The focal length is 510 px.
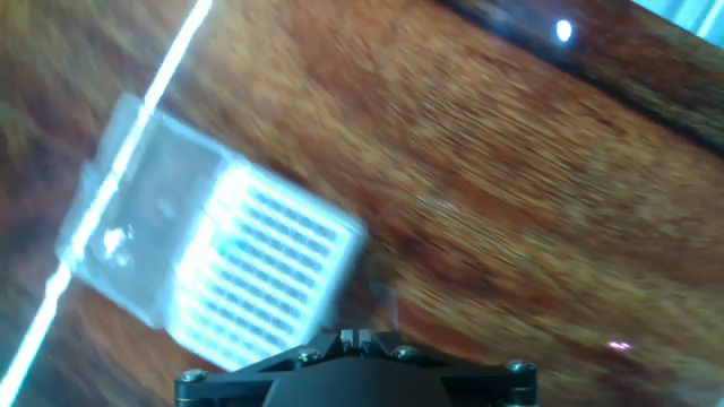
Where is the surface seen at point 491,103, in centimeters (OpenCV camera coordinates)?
(8.7, -6.6, 35.5)

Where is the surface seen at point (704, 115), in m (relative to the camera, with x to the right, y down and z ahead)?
(0.226, -0.055, 0.342)

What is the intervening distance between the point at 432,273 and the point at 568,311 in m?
0.10

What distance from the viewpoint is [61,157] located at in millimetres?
386

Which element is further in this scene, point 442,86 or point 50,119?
point 50,119

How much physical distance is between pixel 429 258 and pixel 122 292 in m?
0.23

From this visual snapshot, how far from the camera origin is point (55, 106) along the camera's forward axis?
385 millimetres

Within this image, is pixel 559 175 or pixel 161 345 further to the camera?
pixel 161 345

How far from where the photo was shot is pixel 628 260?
351 mm

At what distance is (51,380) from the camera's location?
1.287 feet

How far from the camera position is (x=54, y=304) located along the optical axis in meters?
0.39

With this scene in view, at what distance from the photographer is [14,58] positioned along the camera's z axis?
15.21 inches

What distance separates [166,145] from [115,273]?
0.10m

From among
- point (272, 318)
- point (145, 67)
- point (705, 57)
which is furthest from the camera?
point (145, 67)

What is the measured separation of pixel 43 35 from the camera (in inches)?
15.10

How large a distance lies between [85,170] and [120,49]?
0.09 m

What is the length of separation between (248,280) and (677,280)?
0.937ft

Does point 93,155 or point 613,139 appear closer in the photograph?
point 613,139

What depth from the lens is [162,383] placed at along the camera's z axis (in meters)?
0.38

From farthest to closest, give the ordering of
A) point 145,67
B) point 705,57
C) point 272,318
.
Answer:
point 145,67 > point 705,57 > point 272,318

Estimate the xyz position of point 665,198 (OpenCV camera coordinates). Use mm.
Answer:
(203, 0, 347)

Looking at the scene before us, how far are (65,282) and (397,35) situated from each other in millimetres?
308

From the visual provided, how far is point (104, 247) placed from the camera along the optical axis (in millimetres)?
384
